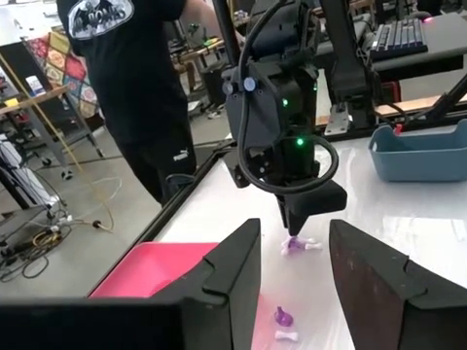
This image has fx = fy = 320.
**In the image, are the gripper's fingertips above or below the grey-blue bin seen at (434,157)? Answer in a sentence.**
In the image, the gripper's fingertips are below the grey-blue bin seen at (434,157).

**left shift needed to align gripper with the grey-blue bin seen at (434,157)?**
nope

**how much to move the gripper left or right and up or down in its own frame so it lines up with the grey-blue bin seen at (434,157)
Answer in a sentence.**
The gripper should go 22.7 centimetres to the right and 6.9 centimetres down.

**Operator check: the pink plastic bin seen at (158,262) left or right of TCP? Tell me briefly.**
Easy: left.

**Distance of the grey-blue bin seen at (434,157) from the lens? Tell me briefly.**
Close to 44.7 centimetres.

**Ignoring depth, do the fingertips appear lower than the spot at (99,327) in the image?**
Nope.

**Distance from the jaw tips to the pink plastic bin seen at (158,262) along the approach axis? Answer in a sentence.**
That'd be 28.1 centimetres.

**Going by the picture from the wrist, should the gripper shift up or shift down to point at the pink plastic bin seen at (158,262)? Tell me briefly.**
Looks like down.

